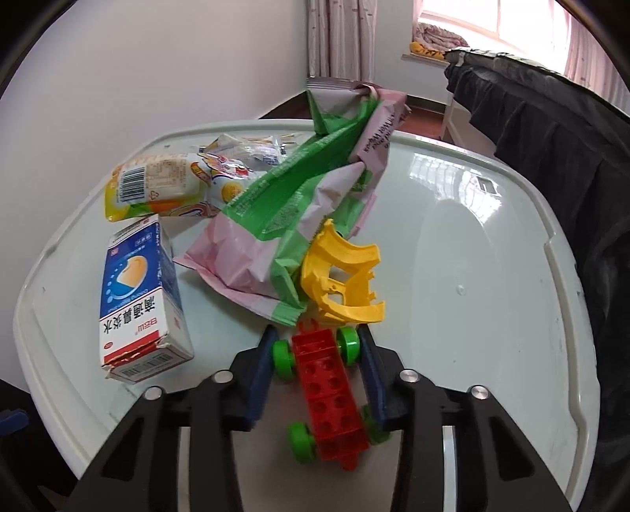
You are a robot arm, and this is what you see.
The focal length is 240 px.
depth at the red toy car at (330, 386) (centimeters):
9.6
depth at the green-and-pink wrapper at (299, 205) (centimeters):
10.9
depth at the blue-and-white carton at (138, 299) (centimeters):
10.5
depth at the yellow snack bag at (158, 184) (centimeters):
13.9
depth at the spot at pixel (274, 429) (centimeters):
9.6
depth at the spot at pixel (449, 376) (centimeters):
10.7
